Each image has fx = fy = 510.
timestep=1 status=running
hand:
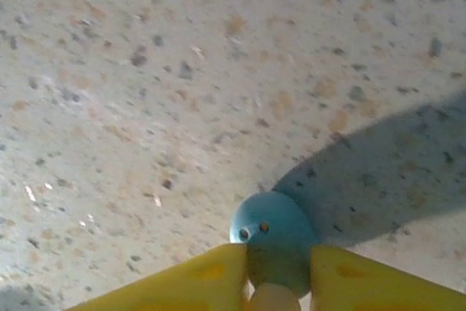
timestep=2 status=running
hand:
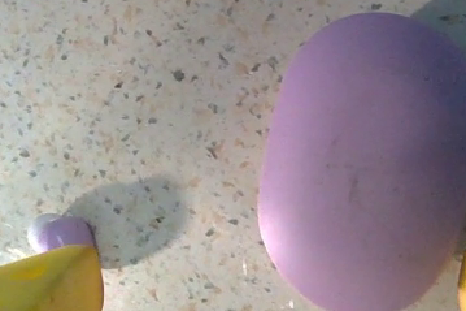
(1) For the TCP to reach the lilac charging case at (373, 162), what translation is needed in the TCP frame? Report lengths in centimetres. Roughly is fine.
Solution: 2 cm to the right, 2 cm up, 1 cm forward
